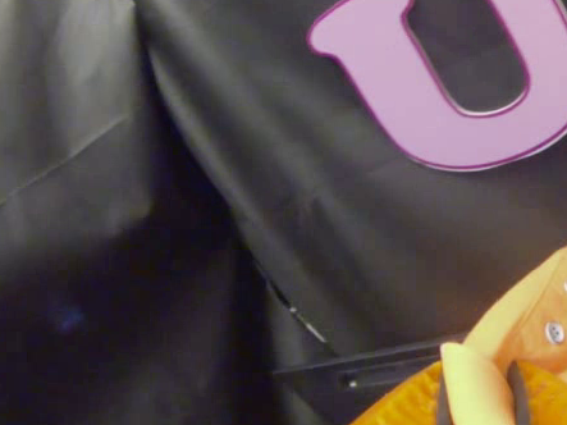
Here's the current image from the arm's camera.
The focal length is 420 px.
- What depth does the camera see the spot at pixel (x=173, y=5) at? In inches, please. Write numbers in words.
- Twenty-three inches.
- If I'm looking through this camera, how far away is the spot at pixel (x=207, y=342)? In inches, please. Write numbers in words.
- Twenty-three inches.
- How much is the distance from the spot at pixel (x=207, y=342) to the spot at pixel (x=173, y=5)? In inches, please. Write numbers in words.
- Twenty-two inches.
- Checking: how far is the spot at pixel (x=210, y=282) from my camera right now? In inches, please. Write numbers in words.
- Twenty-four inches.
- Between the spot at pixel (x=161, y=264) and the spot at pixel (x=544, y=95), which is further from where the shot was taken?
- The spot at pixel (x=161, y=264).
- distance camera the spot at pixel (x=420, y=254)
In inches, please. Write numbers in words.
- Twenty-four inches.
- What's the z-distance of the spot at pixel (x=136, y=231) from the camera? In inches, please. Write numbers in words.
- Twenty-two inches.
